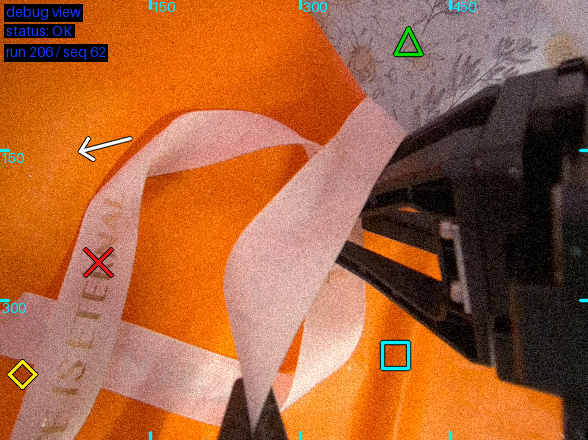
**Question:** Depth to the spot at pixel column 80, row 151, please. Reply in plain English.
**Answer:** The range from the camera to the spot at pixel column 80, row 151 is 13.2 cm.

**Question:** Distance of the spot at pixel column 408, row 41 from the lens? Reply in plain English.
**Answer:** The spot at pixel column 408, row 41 sits 20.7 cm from the camera.

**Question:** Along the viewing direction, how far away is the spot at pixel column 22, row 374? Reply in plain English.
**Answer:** The camera's distance to the spot at pixel column 22, row 374 comes out to 12.4 cm.

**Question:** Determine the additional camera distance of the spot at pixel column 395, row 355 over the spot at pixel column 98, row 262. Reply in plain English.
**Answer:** The difference in camera distance, the spot at pixel column 395, row 355 minus the spot at pixel column 98, row 262, is 4.2 cm.

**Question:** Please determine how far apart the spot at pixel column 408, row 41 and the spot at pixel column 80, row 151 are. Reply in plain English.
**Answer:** A string stretched from the spot at pixel column 408, row 41 to the spot at pixel column 80, row 151 would measure 19.0 cm.

